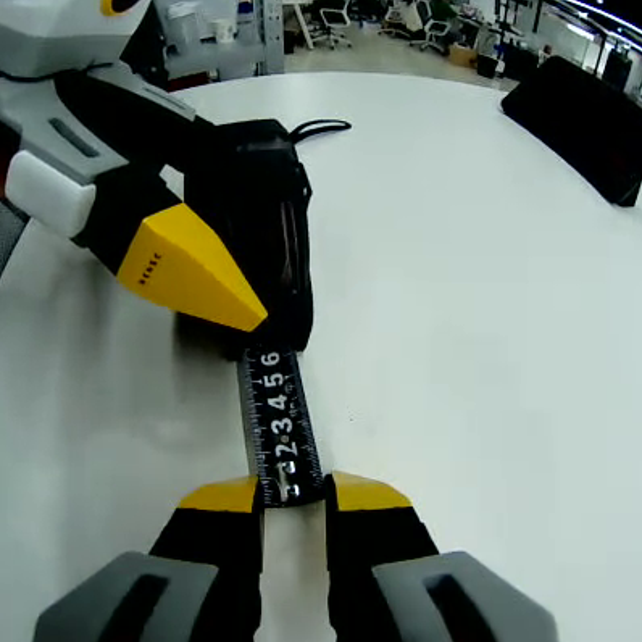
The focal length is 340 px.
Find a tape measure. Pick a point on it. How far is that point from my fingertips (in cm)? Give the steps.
Where the fingertips would meet: at (293, 470), depth ≈ 12.5 cm
Tape measure: at (276, 418), depth ≈ 12.3 cm
Ahead = object depth − fingertip depth = 12.3 − 12.5 = -0.2 cm
Right of the fingertips ≈ -0.7 cm
Down from the fingertips ≈ -2.3 cm
Distance = √(ahead² + right² + down²) = √((-0.2)² + (-0.7)² + (-2.3)²) = 2.4 cm
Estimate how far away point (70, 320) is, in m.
0.175
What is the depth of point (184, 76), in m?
0.778
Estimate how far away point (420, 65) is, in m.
2.835
